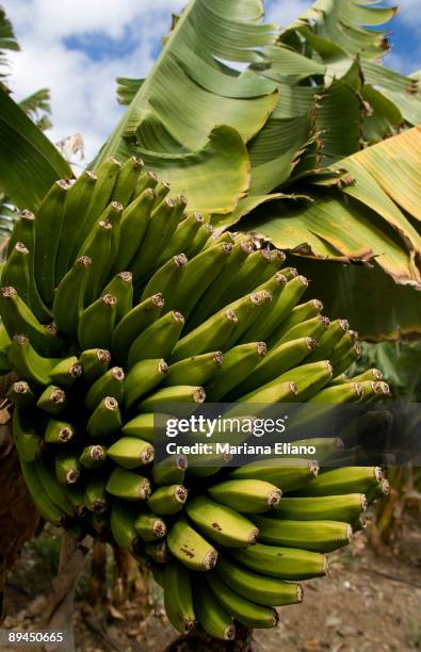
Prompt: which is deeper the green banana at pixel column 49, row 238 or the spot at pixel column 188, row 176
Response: the spot at pixel column 188, row 176

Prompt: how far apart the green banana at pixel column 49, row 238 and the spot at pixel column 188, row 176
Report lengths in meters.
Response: 0.385m

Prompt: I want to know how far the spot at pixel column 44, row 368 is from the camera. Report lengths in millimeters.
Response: 964mm

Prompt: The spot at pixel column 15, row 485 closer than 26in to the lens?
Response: no

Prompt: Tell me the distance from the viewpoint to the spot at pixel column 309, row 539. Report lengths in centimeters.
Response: 91.6cm

